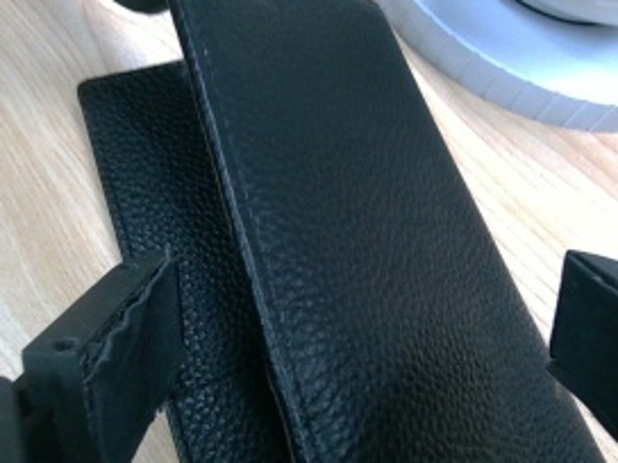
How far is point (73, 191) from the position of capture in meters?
0.144

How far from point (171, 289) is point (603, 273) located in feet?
0.236

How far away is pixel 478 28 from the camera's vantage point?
0.555ft

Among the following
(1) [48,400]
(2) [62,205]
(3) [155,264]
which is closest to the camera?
(1) [48,400]

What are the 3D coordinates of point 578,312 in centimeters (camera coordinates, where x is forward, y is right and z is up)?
(8.1, 4.5, -1.3)

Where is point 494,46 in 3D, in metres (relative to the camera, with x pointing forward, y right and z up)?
(0.167, 0.063, 0.063)

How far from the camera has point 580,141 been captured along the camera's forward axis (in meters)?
0.173

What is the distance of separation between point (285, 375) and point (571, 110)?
0.466 ft

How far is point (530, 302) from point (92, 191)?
13.5 cm

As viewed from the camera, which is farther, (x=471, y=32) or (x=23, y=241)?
(x=471, y=32)

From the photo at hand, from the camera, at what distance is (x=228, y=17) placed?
0.359 ft

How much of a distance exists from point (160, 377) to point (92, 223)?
0.072m

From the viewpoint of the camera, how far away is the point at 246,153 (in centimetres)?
9.8

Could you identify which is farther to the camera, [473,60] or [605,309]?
[473,60]

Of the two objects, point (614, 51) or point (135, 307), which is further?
point (614, 51)

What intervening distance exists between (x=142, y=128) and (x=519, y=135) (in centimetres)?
12.4

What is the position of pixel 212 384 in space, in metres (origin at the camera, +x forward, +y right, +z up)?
(0.117, -0.023, -0.036)

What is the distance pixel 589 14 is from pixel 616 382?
0.133 meters

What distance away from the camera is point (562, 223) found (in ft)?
0.526

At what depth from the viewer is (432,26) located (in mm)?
169

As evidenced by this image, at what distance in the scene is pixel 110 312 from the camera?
0.071 meters

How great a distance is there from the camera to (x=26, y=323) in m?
0.129

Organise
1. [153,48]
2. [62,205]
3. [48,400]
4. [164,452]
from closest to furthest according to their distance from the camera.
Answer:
[48,400], [164,452], [62,205], [153,48]
